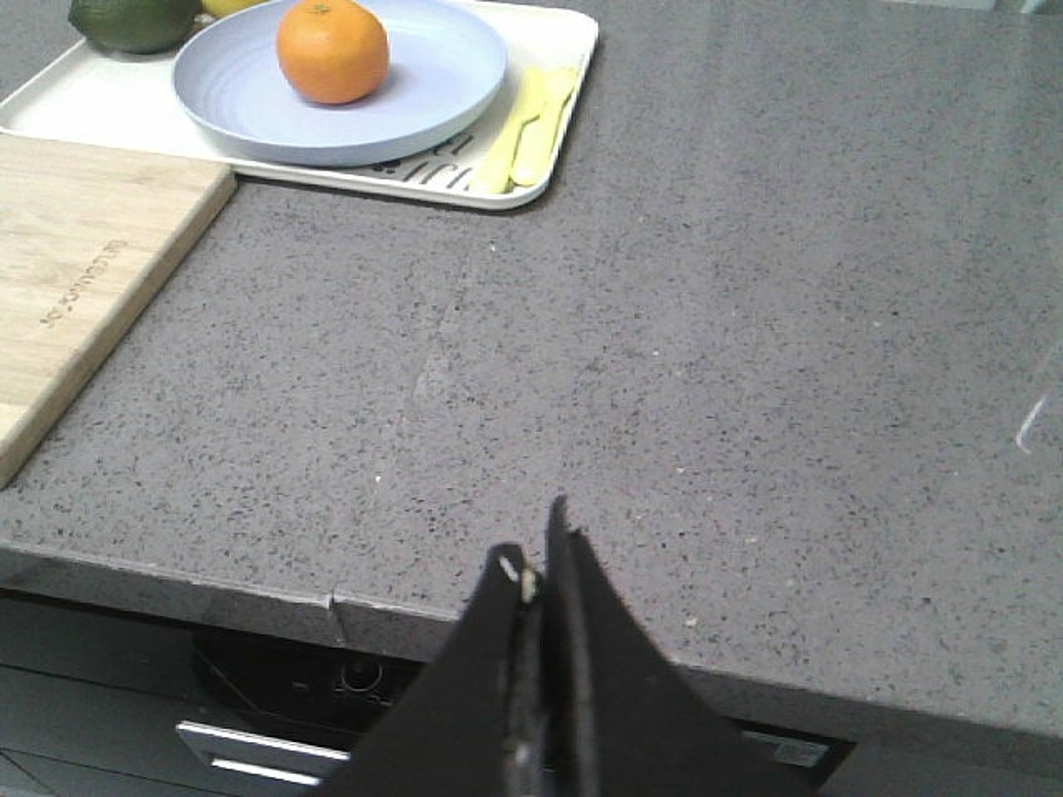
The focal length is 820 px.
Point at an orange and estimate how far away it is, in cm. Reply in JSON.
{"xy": [329, 40], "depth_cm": 52.7}
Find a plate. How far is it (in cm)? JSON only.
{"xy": [449, 57], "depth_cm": 61.6}
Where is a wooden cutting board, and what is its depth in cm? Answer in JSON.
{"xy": [102, 223], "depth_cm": 46.5}
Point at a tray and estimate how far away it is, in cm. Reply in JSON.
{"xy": [83, 98], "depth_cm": 57.9}
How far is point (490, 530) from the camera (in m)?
0.344
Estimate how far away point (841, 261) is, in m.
0.465
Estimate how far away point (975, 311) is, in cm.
43.7
